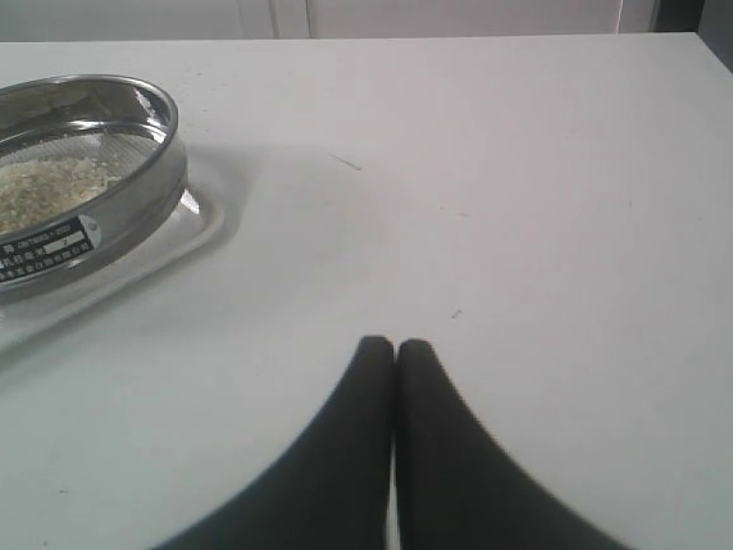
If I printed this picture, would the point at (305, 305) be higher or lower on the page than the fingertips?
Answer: Higher
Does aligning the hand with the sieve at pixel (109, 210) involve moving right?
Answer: Nope
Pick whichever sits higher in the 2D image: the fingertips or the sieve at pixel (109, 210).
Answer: The sieve at pixel (109, 210)
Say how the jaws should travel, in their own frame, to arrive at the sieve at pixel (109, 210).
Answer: Left 6.7 in, down 2.5 in, forward 10.4 in
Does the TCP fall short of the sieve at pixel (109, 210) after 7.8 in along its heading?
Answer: Yep
